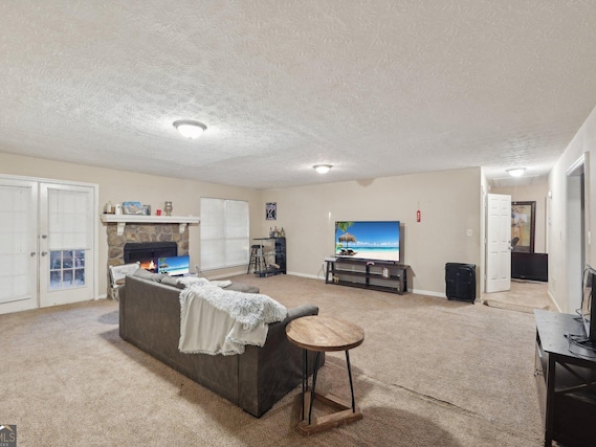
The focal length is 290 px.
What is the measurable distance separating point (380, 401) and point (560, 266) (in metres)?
3.97

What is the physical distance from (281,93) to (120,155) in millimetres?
3120

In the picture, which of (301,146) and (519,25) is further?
(301,146)

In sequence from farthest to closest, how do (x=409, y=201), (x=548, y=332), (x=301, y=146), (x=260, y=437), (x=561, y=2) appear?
(x=409, y=201) → (x=301, y=146) → (x=548, y=332) → (x=260, y=437) → (x=561, y=2)

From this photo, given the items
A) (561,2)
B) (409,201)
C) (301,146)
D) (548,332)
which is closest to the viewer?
(561,2)

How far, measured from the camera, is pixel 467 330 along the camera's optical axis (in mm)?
3844

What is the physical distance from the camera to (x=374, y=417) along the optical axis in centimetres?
208

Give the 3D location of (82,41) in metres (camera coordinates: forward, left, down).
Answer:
(1.60, 1.24, -1.04)

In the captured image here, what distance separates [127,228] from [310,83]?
483 cm

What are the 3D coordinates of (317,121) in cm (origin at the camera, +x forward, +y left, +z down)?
(295, -19, -103)

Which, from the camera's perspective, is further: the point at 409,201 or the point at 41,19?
the point at 409,201

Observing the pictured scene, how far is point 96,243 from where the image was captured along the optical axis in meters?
4.98

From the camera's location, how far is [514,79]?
2.11 metres

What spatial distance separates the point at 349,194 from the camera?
6.81 m

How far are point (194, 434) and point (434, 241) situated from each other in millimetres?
5216

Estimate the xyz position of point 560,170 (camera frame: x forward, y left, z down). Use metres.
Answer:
(4.54, -3.93, -0.80)

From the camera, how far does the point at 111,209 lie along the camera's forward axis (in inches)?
202

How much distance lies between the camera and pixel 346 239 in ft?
21.7

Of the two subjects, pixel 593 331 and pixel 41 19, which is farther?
pixel 593 331

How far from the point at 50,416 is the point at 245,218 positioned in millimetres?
6329

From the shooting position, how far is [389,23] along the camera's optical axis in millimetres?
1516

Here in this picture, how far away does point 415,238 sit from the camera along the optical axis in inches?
235

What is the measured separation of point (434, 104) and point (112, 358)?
12.7 ft
